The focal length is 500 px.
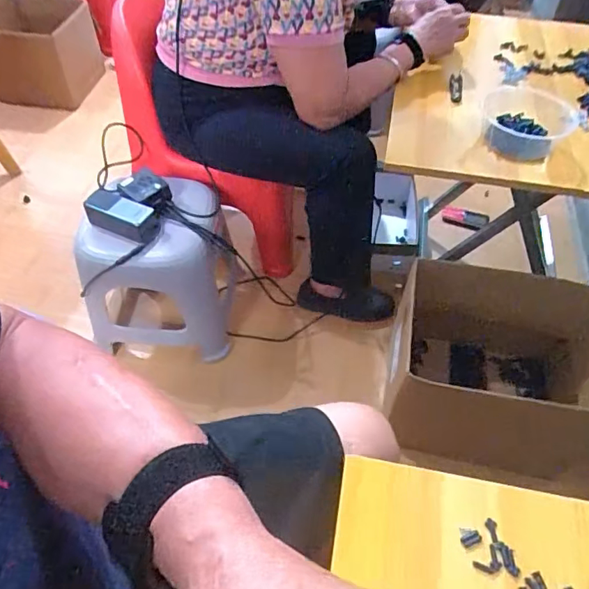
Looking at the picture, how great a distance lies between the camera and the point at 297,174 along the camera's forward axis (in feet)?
3.762

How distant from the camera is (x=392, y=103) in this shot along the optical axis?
1017 mm

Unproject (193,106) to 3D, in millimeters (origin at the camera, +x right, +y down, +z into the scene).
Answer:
(-221, -411, 1091)

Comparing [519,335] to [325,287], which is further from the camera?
[325,287]

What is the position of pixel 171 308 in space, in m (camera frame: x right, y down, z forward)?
(-0.321, 0.036, 1.300)

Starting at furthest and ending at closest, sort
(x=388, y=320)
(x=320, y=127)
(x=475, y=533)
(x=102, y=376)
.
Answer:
(x=388, y=320), (x=320, y=127), (x=475, y=533), (x=102, y=376)

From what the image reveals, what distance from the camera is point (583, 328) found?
39.35 inches

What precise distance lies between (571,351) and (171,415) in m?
1.004

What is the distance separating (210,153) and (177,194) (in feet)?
0.550

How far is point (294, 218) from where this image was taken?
125.9 centimetres

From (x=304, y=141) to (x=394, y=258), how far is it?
0.416 m

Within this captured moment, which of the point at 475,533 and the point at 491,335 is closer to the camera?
the point at 475,533

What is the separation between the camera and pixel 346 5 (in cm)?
90.2

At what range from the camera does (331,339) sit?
120.4 cm

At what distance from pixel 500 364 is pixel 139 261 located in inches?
31.86

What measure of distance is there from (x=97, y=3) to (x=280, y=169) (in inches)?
64.66

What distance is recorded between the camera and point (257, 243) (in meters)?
1.387

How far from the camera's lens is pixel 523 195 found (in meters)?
1.037

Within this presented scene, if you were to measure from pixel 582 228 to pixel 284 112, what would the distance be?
872mm

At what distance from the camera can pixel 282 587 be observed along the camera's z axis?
0.185m

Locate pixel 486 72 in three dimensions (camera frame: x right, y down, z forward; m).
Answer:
(0.379, -0.438, 0.991)

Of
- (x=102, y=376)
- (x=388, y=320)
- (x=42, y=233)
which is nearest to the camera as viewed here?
(x=102, y=376)
